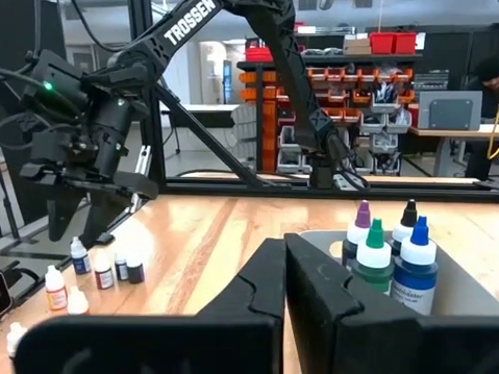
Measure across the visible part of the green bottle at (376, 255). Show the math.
Physical span ≈ 2.7 cm
Edges: (356, 252), (390, 258)
Span in pixels = √((390 − 356)² + (258 − 252)²) = 35 px
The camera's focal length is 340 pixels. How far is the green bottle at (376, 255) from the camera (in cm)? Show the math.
Depth = focal length × physical span ÷ span in pixels = 340 × 2.7 ÷ 35 = 26.2 cm
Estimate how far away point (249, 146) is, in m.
2.771
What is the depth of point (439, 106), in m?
2.065
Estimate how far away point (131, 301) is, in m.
0.378
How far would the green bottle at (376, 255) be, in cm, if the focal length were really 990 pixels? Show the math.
Depth = focal length × physical span ÷ span in pixels = 990 × 2.7 ÷ 35 = 76.4 cm
